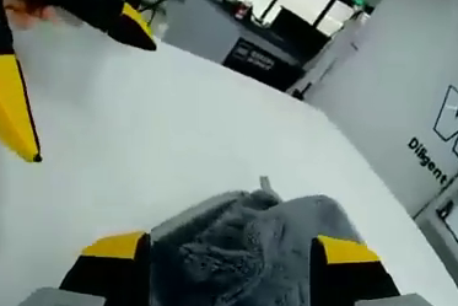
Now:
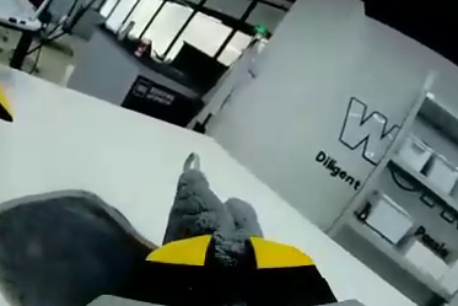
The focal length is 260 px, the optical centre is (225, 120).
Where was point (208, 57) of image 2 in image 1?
[307, 24]
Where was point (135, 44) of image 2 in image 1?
[235, 7]
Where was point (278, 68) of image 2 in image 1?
[380, 44]
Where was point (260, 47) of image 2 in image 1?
[363, 20]
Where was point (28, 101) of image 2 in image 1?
[146, 67]
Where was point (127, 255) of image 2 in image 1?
hidden
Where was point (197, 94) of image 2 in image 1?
[297, 61]
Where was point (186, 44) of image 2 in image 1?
[283, 10]
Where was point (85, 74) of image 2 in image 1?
[182, 34]
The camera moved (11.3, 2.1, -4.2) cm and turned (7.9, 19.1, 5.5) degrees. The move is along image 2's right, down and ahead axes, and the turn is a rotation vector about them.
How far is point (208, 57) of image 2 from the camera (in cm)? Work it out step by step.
Match in image 1: (307, 24)
Lens distortion: too large to triangulate
Estimated depth ≈ 364.7 cm
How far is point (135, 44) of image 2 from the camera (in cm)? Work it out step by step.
Match in image 1: (235, 7)
Lens distortion: too large to triangulate
Estimated depth ≈ 228.6 cm
